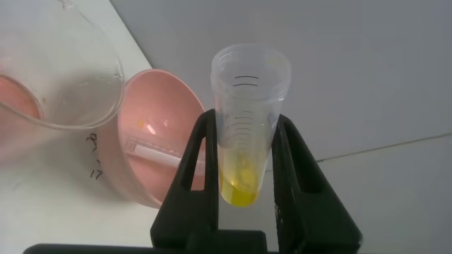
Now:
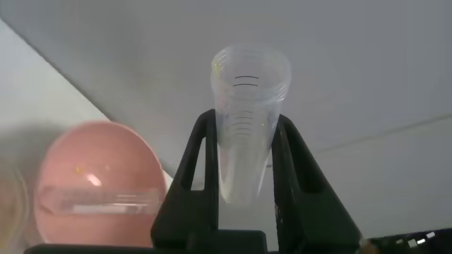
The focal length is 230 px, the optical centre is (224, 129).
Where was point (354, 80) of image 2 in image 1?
[414, 70]
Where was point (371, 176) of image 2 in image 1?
[425, 191]
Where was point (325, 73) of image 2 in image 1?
[384, 60]
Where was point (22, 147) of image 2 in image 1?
[101, 89]
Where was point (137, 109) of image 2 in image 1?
[194, 84]
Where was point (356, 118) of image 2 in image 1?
[413, 115]
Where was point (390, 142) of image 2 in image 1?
[451, 149]
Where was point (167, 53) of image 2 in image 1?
[234, 29]
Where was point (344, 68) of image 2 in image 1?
[405, 55]
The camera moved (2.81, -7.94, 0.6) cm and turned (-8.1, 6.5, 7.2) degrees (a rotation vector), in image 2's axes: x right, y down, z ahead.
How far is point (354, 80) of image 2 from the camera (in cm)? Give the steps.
Same point in image 1: (414, 70)
Lens distortion: small
With the camera's turn undone = (414, 70) rotated by (8.1, -6.5, -7.2) degrees = (372, 19)
Parallax in y = 19 - 80 = -61 px
Pixels from centre = 19 - 129 = -110 px
Depth = (focal length * move down - pixels from centre * move ahead) / parallax = (230 * (-7.94) - (-110) * 0.6) / (-61) = (-1826.2 - (-66)) / (-61) = -1760.2 / (-61) = 28.9 cm
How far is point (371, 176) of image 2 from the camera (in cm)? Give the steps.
Same point in image 1: (425, 191)
Lens distortion: small
With the camera's turn undone = (425, 191) rotated by (8.1, -6.5, -7.2) degrees = (383, 132)
Parallax in y = 132 - 176 = -44 px
Pixels from centre = 132 - 129 = 3 px
Depth = (focal length * move down - pixels from centre * move ahead) / parallax = (230 * (-7.94) - 3 * 0.6) / (-44) = (-1826.2 - 1.8) / (-44) = -1828 / (-44) = 41.5 cm
